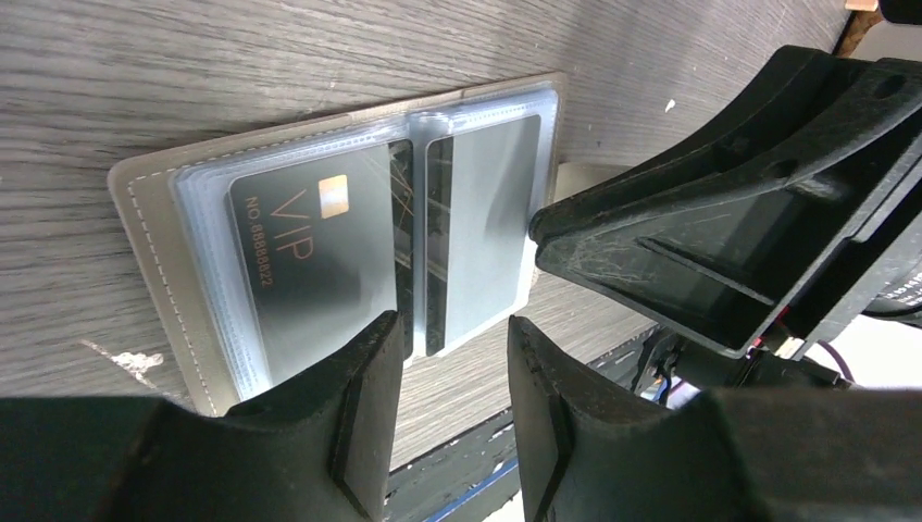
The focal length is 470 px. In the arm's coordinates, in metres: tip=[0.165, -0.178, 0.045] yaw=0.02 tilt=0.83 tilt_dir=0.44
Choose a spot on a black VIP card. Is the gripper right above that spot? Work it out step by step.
Black VIP card: at (312, 209)
Going straight down, the gripper lands at: (403, 288)
Gap right in the image ≈ -0.027 m
Gap up in the image ≈ 0.040 m
Image right, in the arm's axes = (cos(yaw), sin(yaw)) = (cos(0.02), sin(0.02)) = (1.000, 0.020)
Image up, in the arm's axes = (-sin(yaw), cos(yaw)) = (-0.020, 1.000)
Move = gap right × image right + gap up × image up = -0.027 × (1.000, 0.020) + 0.040 × (-0.020, 1.000) = (-0.028, 0.039) m
Target = tip + move = (0.165, -0.178) + (-0.028, 0.039) = (0.137, -0.139) m
Distance to move = √((-0.028)² + 0.039²) = 0.048 m
Lined up (within 0.02 m)? 0.048 ≥ 0.02, so no
